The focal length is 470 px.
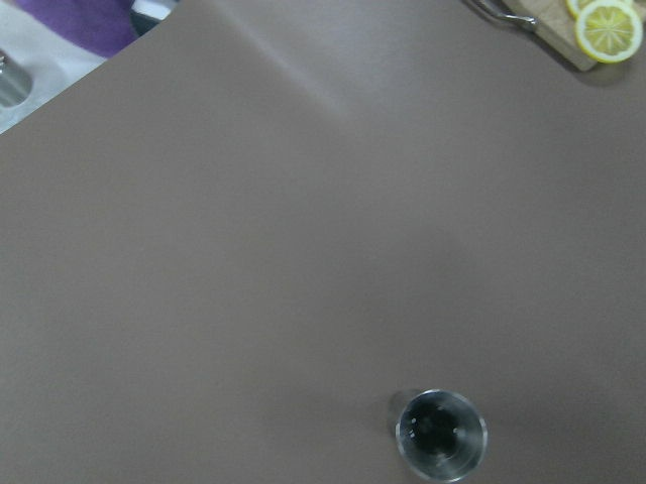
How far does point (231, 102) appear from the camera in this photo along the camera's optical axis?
44.0cm

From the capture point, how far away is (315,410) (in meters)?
0.368

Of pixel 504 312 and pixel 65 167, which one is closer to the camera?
pixel 504 312

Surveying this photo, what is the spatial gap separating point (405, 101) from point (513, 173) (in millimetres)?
116

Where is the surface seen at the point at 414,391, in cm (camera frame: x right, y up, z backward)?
(7.1, -11.5, -36.7)

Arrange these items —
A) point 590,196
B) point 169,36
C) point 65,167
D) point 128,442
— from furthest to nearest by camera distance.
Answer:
point 169,36 → point 65,167 → point 590,196 → point 128,442

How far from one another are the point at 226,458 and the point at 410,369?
0.158m

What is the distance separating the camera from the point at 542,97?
42.3 centimetres

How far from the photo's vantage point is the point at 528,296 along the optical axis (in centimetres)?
38.0

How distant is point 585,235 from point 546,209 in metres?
0.038

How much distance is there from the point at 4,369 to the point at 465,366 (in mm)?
379

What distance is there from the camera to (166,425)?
37.1cm

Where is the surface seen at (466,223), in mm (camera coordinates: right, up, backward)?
(121, 18, -398)

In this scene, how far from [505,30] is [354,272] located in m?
0.273

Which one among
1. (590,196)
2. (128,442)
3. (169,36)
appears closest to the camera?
(128,442)

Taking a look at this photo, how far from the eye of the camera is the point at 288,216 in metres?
0.409

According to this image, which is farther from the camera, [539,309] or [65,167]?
[65,167]

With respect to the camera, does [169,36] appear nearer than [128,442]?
No

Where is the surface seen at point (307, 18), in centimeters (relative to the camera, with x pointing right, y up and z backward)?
(-1.6, 22.1, -45.8)

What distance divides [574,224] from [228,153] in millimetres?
306

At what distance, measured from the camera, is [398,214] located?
404mm

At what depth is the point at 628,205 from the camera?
0.394 metres

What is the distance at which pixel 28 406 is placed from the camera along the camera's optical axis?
38.1 centimetres
